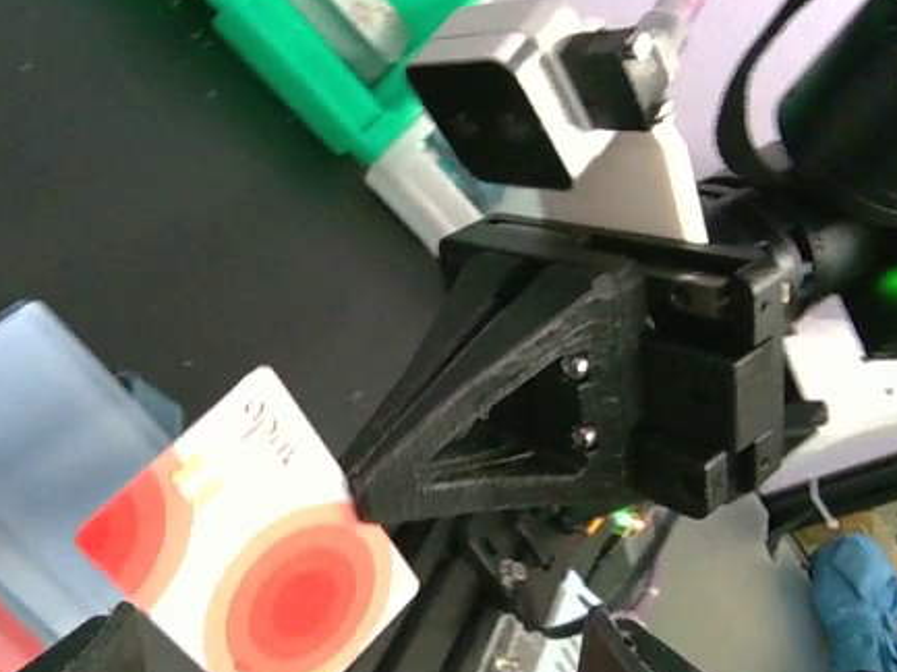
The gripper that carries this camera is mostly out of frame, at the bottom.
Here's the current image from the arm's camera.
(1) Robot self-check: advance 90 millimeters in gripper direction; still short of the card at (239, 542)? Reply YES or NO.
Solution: NO.
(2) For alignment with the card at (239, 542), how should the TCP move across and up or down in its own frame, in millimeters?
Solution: Left by 27 millimeters, down by 36 millimeters.
